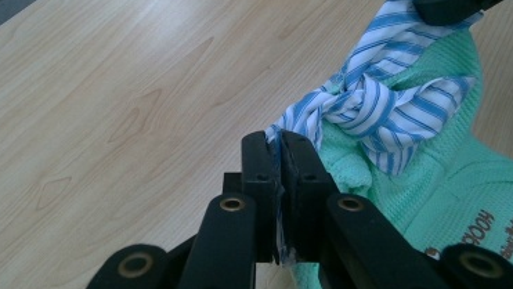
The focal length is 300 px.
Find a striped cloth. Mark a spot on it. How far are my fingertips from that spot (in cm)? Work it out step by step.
Where the fingertips would meet: pixel (267, 159), depth ≈ 11.4 cm
Striped cloth: pixel (393, 119), depth ≈ 11.3 cm
Forward = object depth - fingertip depth = 11.3 - 11.4 = -0.1 cm
Right of the fingertips ≈ 4.8 cm
Down from the fingertips ≈ -1.5 cm
Distance = √(forward² + right² + down²) = √((-0.1)² + 4.8² + (-1.5)²) = 5.0 cm
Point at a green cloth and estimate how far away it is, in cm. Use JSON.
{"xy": [458, 199], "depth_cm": 20.6}
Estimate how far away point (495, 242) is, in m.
0.19
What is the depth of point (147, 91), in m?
0.26
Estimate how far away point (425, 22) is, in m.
0.11
